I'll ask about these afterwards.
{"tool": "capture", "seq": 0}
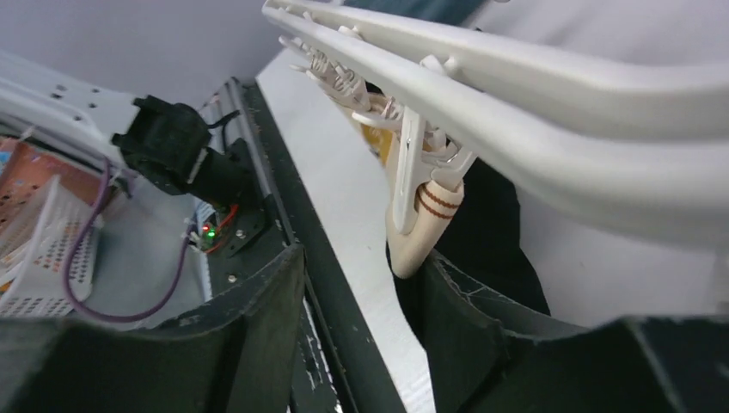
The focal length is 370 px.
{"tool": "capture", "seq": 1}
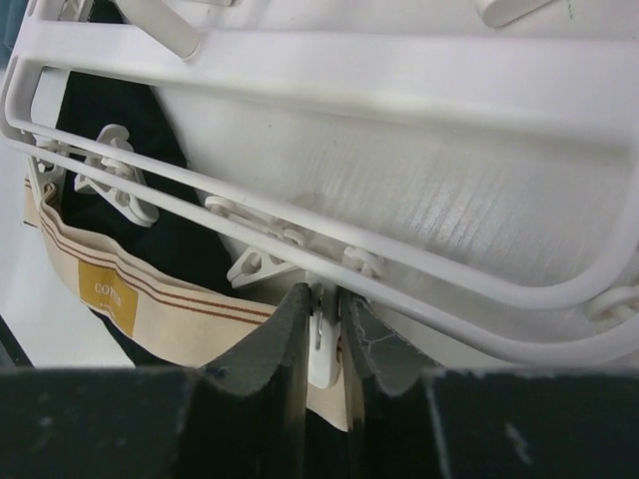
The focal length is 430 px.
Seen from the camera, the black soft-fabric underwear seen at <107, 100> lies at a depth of 25.3 centimeters.
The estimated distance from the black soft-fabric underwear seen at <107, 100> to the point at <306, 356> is 20.7 centimeters.
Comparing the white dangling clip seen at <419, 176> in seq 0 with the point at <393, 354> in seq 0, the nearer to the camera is the white dangling clip seen at <419, 176> in seq 0.
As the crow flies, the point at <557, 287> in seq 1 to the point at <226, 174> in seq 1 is 15.6 centimeters.
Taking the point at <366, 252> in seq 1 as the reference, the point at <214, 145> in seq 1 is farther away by 8.8 centimeters.
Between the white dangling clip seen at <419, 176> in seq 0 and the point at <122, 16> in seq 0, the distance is 68.0 centimeters.
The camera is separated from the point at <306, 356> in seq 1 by 13.2 centimeters.
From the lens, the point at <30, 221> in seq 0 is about 60.3 centimeters away.
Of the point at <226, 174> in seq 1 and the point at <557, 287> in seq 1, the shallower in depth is the point at <557, 287> in seq 1.
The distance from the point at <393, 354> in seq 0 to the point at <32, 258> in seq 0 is 57.3 centimeters.
